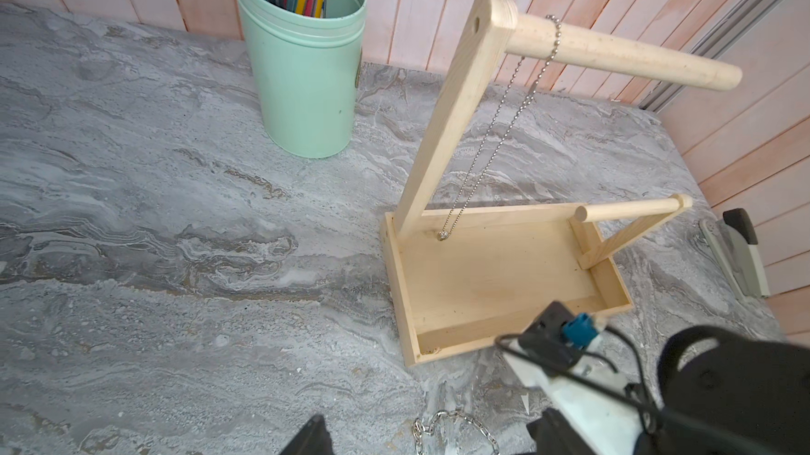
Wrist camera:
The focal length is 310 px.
* **the mint-green pen cup at (x=304, y=52) left or right of hand:** Left.
* **the jewelry display stand at (x=476, y=283) lateral position vs fingertips:** 5.2 cm right.
* **the mint-green pen cup at (x=304, y=52) vertical displacement from gripper boresight, wrist camera:** 10.9 cm up.
* **the jewelry display stand at (x=476, y=283) distance from viewpoint:** 37.3 cm.
* **lens-to-mint-green pen cup at (x=304, y=52) distance:** 26.3 cm.
